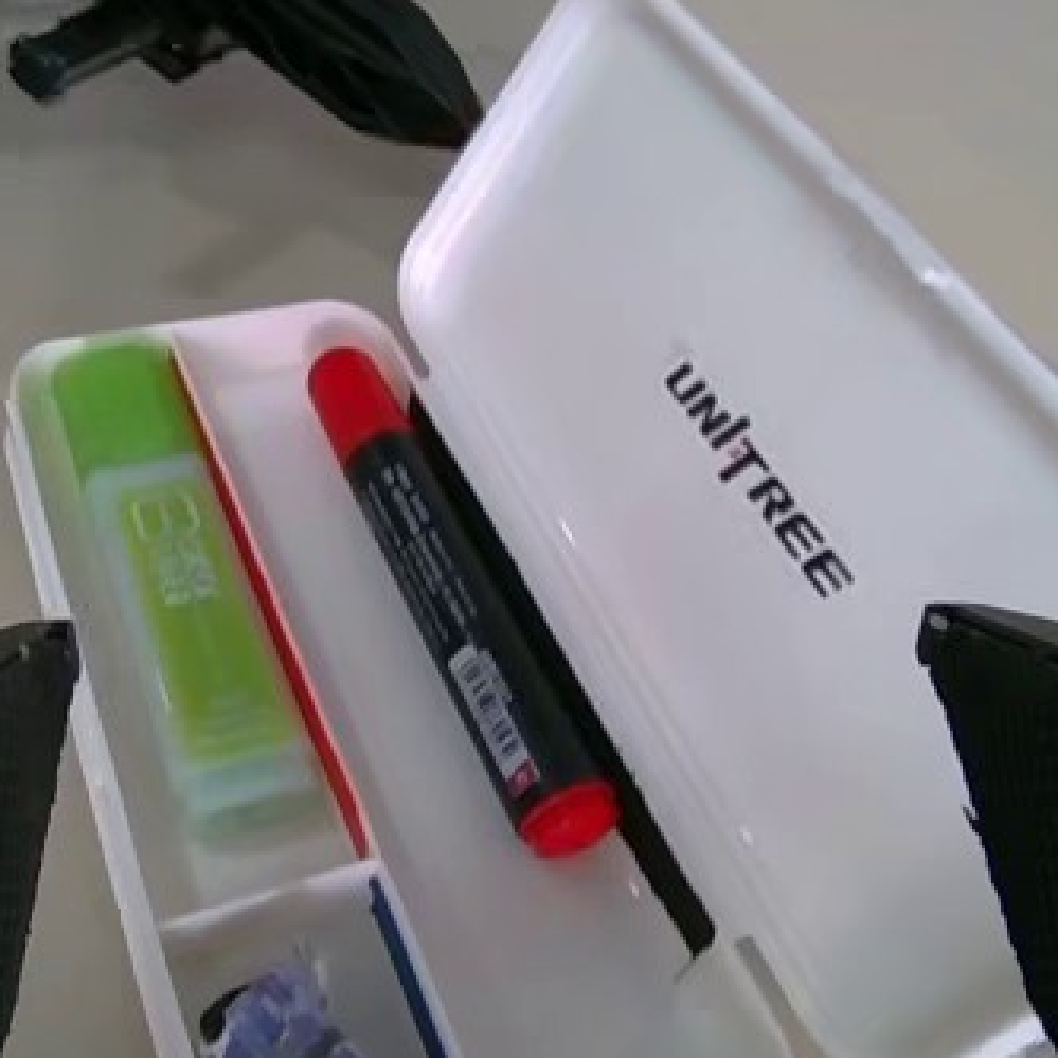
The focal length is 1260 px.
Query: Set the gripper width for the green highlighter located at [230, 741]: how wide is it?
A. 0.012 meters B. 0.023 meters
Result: B
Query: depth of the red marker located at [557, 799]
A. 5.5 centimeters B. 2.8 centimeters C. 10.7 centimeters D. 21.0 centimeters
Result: D
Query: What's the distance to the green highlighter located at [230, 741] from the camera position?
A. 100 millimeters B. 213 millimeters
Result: B
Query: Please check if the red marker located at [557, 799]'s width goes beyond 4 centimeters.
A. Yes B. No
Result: B
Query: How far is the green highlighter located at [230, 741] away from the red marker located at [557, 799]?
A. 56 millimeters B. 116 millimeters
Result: A
